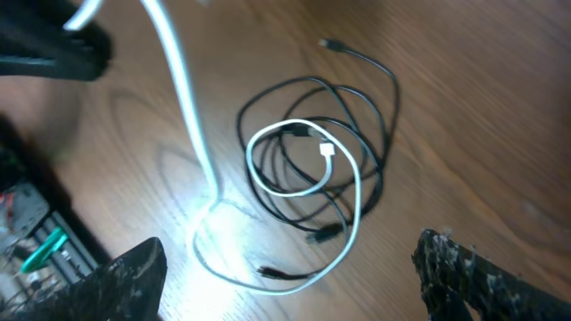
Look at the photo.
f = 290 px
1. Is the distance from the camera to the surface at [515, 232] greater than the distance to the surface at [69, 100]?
No
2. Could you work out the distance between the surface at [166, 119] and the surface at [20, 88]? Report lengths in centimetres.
26.4 centimetres
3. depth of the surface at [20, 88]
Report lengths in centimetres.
45.3 centimetres
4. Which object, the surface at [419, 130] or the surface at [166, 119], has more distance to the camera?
The surface at [166, 119]
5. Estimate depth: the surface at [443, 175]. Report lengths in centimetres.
33.1 centimetres
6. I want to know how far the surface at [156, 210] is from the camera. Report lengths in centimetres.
39.8 centimetres
